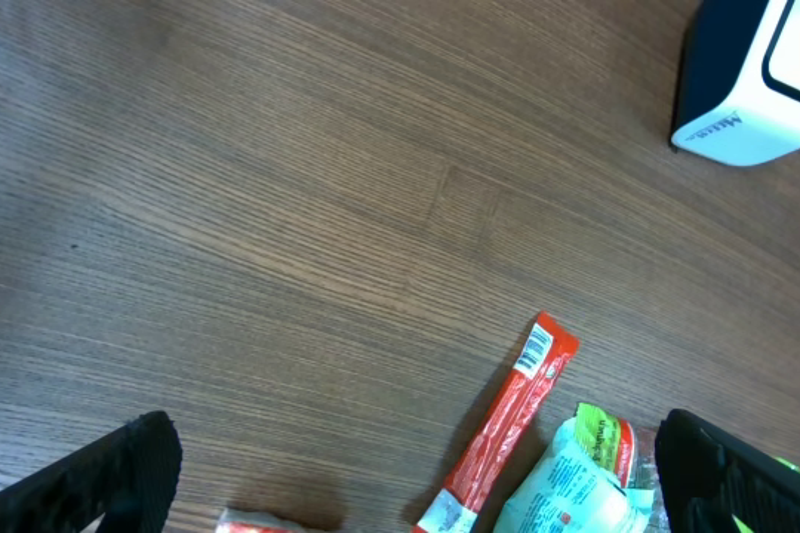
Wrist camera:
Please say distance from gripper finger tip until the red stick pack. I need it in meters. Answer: 0.226m
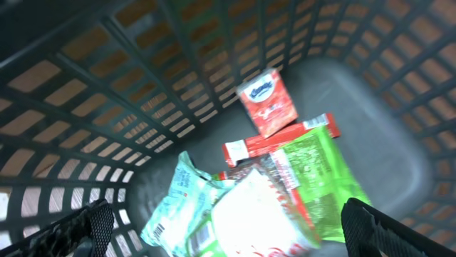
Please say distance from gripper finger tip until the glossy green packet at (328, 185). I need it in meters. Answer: 0.208m
